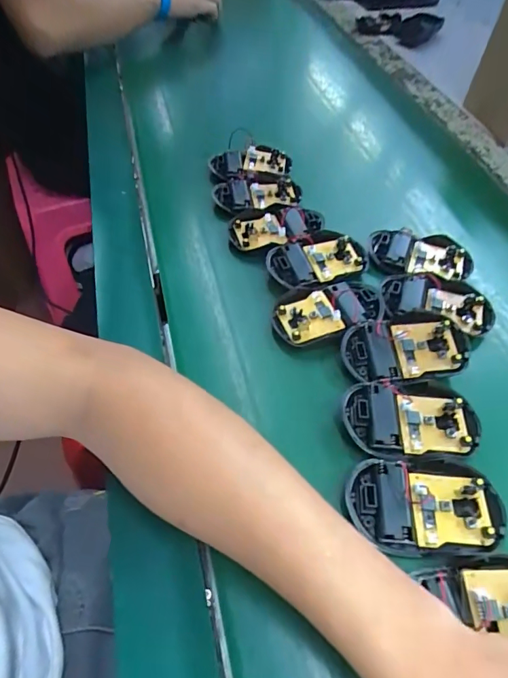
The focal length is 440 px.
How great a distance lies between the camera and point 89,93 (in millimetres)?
669

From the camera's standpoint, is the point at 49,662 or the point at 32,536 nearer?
the point at 49,662

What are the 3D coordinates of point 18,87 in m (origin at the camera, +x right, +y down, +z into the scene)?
(-0.449, -0.479, 0.834)

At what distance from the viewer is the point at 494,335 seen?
0.37 meters

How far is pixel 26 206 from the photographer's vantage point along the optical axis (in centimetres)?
97.5

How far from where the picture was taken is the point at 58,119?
0.80 metres

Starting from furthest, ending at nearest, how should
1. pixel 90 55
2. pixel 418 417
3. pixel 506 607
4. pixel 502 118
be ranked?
pixel 90 55 → pixel 502 118 → pixel 418 417 → pixel 506 607

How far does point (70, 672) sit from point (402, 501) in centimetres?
30.1

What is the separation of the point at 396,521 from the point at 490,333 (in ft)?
0.63

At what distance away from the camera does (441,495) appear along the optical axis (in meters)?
0.28

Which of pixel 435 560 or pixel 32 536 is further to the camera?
pixel 32 536

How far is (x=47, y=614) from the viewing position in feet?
1.19

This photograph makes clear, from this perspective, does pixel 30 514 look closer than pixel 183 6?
Yes

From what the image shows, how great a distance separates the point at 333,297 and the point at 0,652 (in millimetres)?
370

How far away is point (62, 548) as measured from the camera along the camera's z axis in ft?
1.39

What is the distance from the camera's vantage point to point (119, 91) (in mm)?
688

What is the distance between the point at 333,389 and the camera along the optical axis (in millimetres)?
334

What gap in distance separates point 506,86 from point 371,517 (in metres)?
0.57

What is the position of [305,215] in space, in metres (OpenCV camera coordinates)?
(0.053, -0.126, 0.444)

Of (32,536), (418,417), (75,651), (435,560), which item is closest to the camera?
(435,560)

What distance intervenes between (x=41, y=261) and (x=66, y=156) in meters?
0.32

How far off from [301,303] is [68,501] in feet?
1.08

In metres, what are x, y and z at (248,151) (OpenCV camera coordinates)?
(-0.006, -0.229, 0.536)
